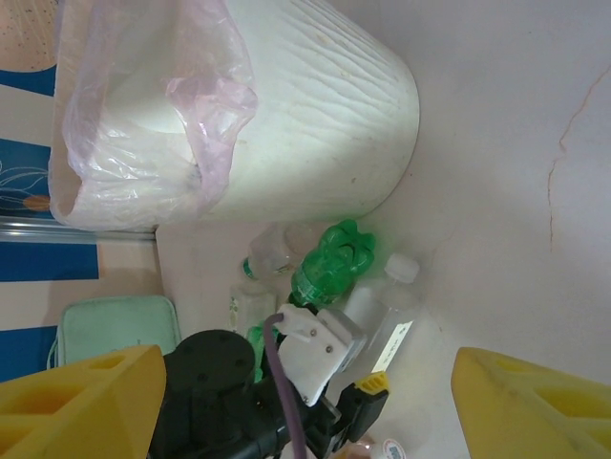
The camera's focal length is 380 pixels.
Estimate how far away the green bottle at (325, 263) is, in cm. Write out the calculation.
Real size ≈ 5.9 cm
Endpoints: (310, 251), (352, 283)
Size in the image = √((352 − 310)² + (283 − 251)²) = 53 px
Distance from the camera = focal length × real size ÷ size in the image = 380 × 5.9 ÷ 53 = 42.3 cm
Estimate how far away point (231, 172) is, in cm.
27.2
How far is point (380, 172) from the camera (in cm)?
37.7
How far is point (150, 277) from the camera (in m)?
0.999
